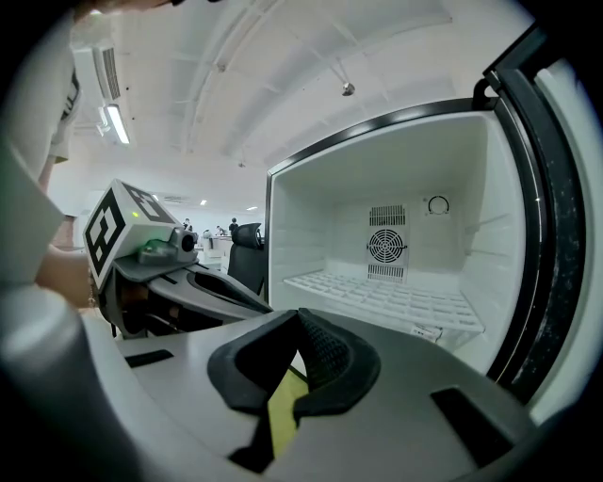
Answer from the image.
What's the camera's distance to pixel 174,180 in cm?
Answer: 340.5 centimeters
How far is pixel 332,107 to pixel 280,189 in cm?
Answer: 303.8 centimeters
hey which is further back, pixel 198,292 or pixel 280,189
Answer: pixel 280,189
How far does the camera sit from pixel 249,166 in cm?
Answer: 415.6 centimeters
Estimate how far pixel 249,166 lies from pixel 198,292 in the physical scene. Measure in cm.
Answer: 494.5 centimeters
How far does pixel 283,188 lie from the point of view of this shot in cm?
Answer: 31.4 centimeters
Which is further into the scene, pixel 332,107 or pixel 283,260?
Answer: pixel 332,107
